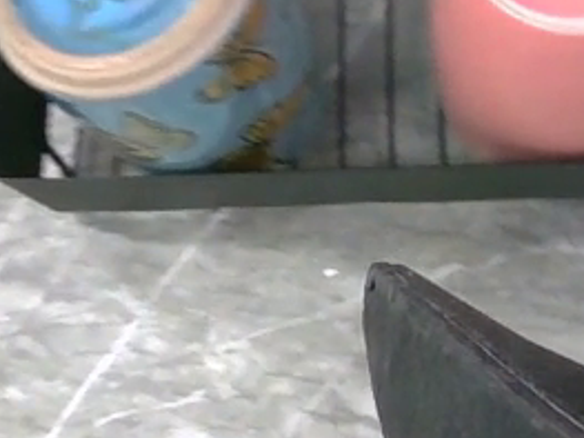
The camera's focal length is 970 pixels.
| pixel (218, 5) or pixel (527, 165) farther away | Pixel (527, 165) |
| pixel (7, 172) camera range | 36.2 centimeters |
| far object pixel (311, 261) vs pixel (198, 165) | Pixel (311, 261) |
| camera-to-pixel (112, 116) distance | 27.2 centimeters |
